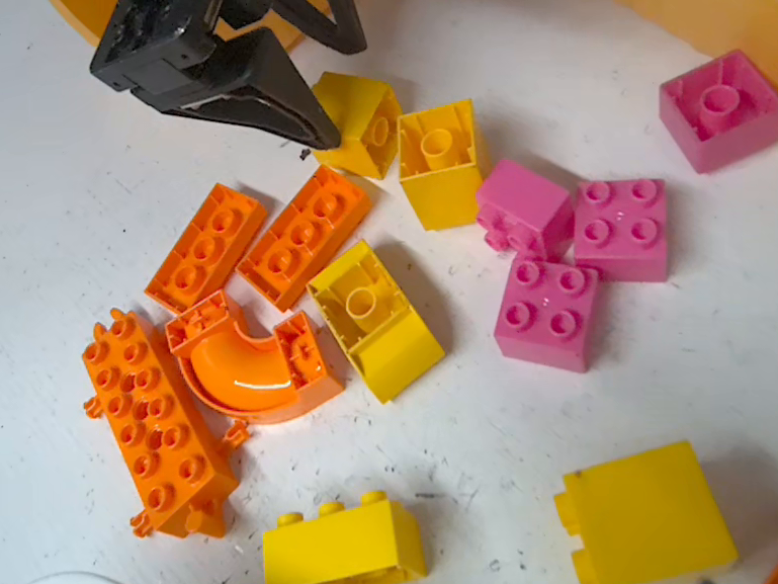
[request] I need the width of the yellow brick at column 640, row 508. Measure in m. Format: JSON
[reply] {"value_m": 0.038}
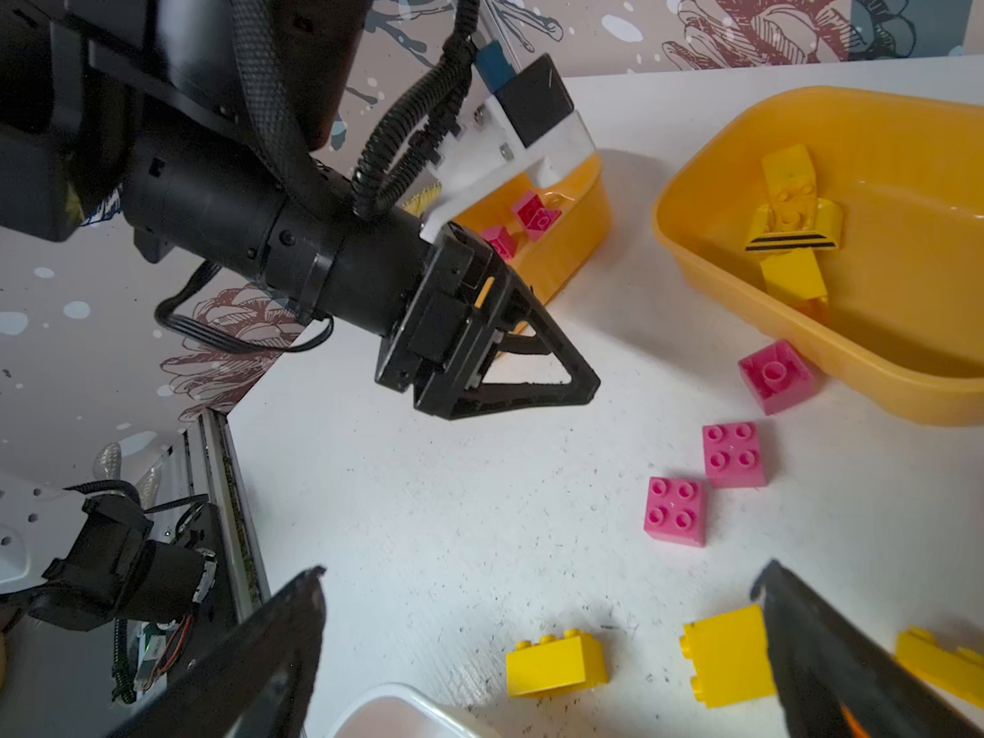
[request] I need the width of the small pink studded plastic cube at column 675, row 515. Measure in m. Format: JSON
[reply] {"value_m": 0.034}
